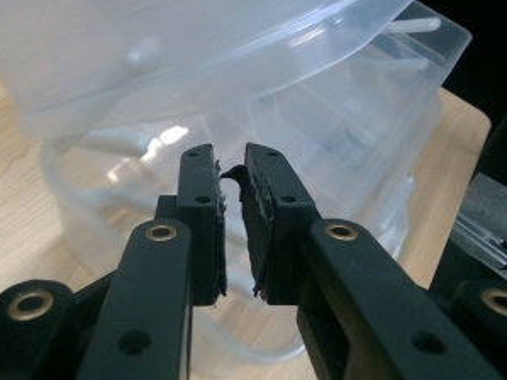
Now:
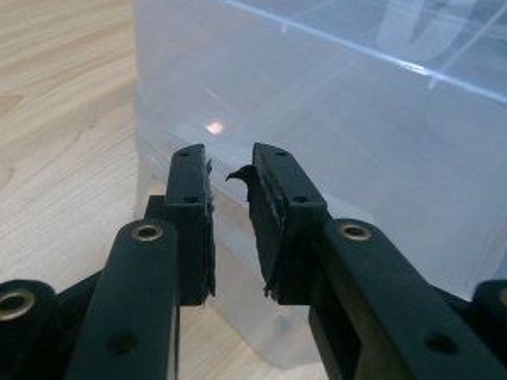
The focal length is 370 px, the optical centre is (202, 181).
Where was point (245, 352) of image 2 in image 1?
hidden
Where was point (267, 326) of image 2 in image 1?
[198, 338]
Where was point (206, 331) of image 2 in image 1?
hidden
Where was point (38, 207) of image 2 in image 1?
out of view
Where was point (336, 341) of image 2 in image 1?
on the gripper
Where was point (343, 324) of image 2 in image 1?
on the gripper
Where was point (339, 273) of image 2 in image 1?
on the gripper
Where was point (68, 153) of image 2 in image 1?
out of view
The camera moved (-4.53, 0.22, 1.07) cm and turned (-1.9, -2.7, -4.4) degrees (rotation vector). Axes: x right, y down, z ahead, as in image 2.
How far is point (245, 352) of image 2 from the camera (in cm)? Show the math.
Match in image 1: hidden, so can't triangulate
Estimated depth ≈ 25.3 cm
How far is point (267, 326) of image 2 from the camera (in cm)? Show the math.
Match in image 1: (198, 338)
Lens distortion: small
With the camera's turn undone = (198, 338) rotated by (1.9, 2.7, 4.4) degrees = (204, 324)
Shift in x = 204 - 267 = -63 px
Pixels from centre = 204 - 202 = 2 px
Depth = (focal length × move right - pixels from centre × move ahead) / shift = (370 × (-4.53) - 2 × 1.07) / (-63) = (-1676.1 - 2.14) / (-63) = -1678.24 / (-63) = 26.6 cm
